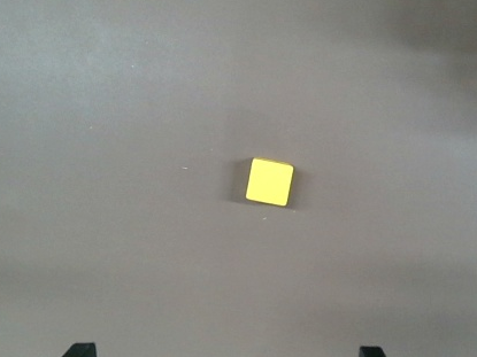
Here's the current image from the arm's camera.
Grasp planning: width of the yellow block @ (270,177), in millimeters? 49 mm
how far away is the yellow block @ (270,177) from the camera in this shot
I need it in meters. 0.530 m
